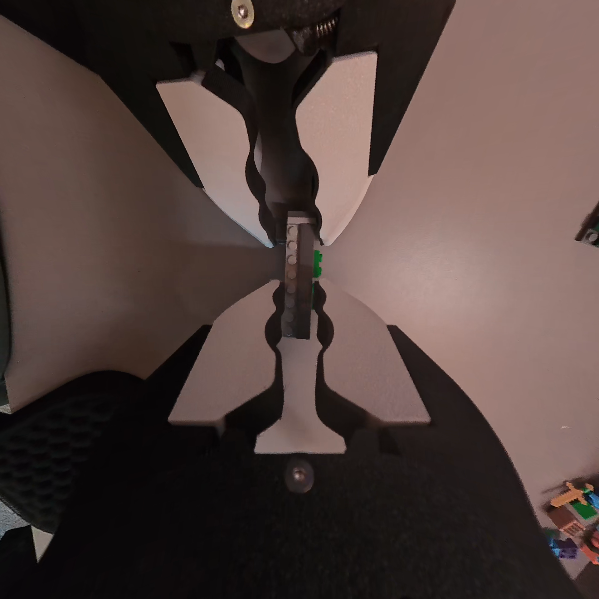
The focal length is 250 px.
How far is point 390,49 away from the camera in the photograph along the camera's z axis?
0.231ft

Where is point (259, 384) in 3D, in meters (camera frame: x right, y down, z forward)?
(-0.012, 0.024, 0.072)

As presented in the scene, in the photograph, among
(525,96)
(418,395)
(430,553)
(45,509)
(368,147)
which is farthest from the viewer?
(45,509)

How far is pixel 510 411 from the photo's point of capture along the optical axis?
0.666 feet

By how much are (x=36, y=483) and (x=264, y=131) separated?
0.328m

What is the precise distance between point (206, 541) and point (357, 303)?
86 mm

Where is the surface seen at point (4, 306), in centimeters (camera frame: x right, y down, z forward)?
(-20.7, 0.5, 17.7)

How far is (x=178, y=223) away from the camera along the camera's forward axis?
164mm

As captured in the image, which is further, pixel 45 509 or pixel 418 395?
pixel 45 509

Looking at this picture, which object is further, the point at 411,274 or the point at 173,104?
the point at 411,274

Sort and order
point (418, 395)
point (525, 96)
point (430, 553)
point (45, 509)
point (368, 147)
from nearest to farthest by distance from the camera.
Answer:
point (430, 553), point (418, 395), point (368, 147), point (525, 96), point (45, 509)

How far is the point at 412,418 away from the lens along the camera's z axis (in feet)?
0.209

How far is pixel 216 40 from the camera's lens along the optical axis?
0.234 feet

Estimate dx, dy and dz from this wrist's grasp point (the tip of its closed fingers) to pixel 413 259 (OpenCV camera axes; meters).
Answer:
(0.076, -0.018, 0.024)

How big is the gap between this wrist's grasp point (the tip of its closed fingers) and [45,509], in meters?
0.303

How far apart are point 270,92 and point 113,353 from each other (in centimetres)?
21.1

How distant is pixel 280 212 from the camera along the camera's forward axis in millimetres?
161

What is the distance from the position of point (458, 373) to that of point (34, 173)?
1.049 feet

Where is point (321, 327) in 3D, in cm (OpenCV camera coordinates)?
(0.9, 1.2, 10.4)

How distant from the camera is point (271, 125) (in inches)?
5.76

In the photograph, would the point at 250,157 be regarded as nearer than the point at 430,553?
No

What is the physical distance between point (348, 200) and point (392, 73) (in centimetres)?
4.7

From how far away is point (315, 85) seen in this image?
79 millimetres

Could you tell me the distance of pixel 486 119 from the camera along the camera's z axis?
0.143 m

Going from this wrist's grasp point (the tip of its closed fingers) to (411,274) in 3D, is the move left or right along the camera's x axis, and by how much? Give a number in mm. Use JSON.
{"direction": "right", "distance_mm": 76}

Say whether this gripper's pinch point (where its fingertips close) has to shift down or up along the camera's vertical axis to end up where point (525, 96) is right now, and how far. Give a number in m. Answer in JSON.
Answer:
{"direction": "up", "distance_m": 0.104}

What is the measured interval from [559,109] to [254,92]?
0.171 meters
